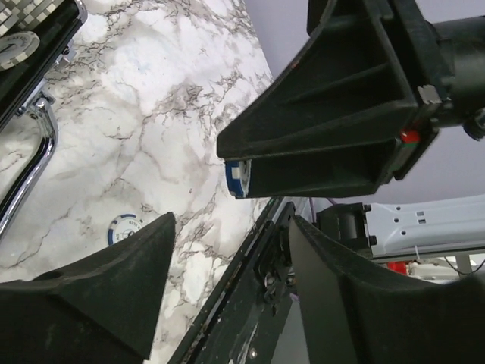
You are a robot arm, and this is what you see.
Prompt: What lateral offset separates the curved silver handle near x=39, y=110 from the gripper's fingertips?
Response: 123 mm left

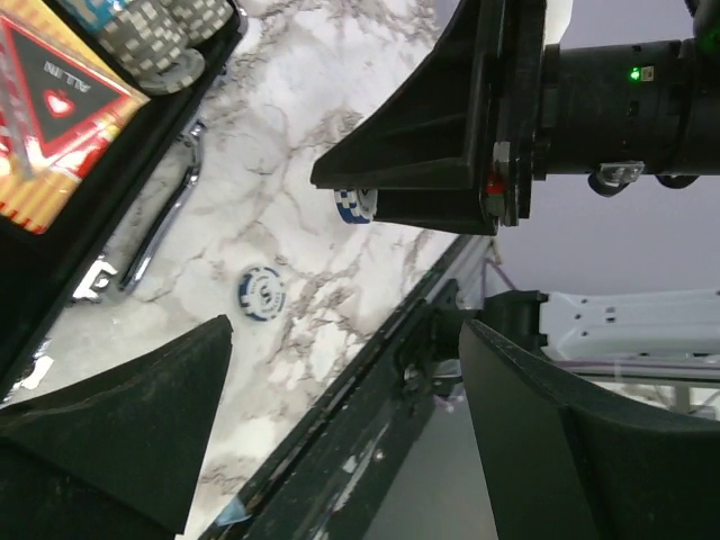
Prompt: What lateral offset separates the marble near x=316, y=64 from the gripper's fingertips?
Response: 37 mm left

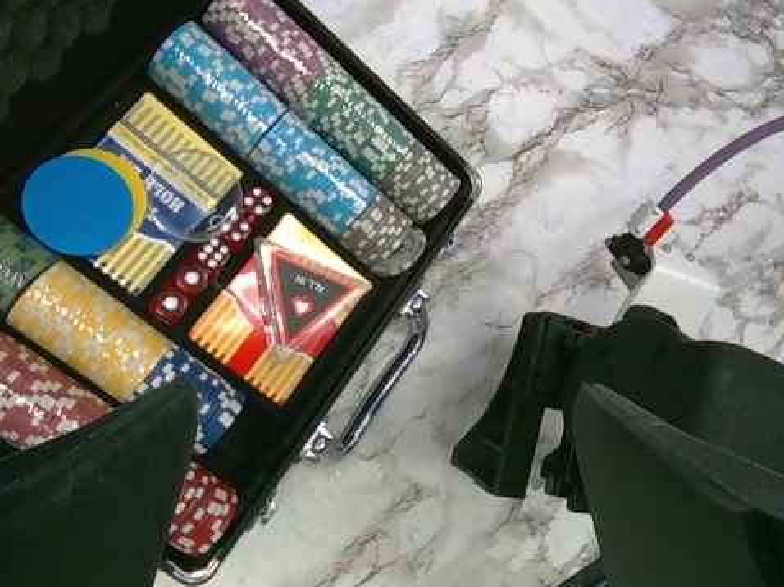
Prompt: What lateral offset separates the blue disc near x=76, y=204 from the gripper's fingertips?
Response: 159 mm left

